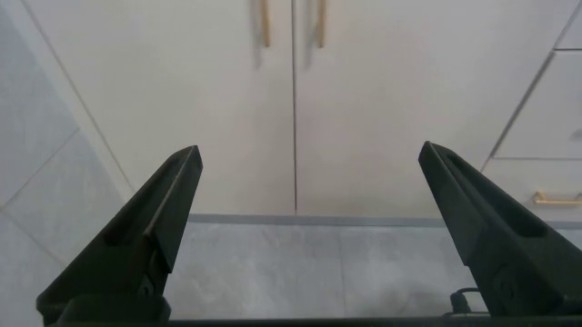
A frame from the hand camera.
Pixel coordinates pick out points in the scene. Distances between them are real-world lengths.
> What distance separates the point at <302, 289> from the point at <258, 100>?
Just about 0.472 meters.
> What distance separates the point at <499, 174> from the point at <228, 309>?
Just about 0.684 meters.
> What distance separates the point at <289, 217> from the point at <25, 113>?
Just about 0.606 meters.
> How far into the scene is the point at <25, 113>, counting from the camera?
It's 0.476 meters away.
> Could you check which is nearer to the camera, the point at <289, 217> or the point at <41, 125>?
The point at <41, 125> is in front.
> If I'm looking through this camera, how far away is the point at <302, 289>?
The depth is 0.724 meters.
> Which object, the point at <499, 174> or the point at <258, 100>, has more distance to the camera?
Farther: the point at <499, 174>
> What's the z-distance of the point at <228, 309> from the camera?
Somewhere near 0.697 meters.
